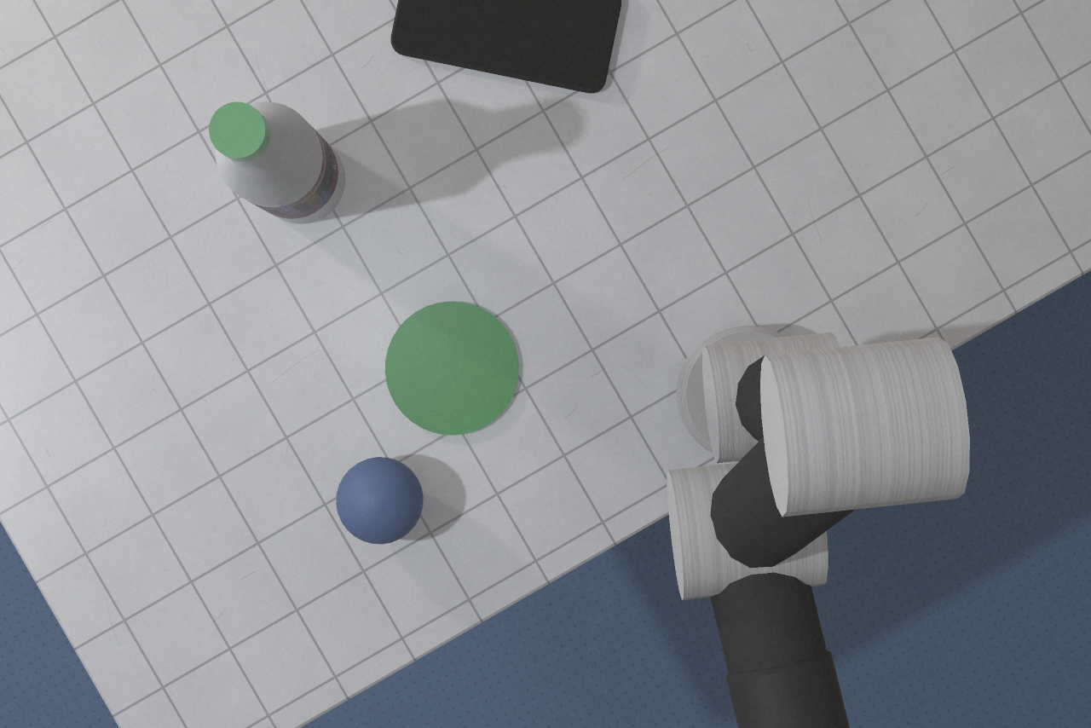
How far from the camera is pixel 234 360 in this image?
43.94 inches

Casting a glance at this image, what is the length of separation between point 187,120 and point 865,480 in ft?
2.01

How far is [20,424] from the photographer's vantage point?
3.662ft

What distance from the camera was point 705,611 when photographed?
6.392 feet

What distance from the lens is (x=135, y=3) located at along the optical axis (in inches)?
43.97

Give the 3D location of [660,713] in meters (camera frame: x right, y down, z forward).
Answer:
(0.134, 0.409, 1.948)

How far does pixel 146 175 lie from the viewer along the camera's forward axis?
1.12 meters

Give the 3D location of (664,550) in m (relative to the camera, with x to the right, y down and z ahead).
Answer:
(0.139, 0.218, 1.949)

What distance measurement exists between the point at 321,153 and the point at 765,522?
381 mm

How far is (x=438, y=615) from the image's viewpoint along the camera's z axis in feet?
3.66

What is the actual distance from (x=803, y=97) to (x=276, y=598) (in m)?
0.49

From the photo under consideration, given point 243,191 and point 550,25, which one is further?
point 550,25

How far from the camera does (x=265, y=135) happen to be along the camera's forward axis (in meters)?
0.89

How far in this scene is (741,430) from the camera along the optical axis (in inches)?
36.77

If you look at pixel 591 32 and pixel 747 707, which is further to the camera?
pixel 591 32

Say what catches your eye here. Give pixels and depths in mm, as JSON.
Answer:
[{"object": "ball", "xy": [379, 500], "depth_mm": 1059}]

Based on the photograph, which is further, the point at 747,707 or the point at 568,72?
the point at 568,72

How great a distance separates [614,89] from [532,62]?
5.8 cm
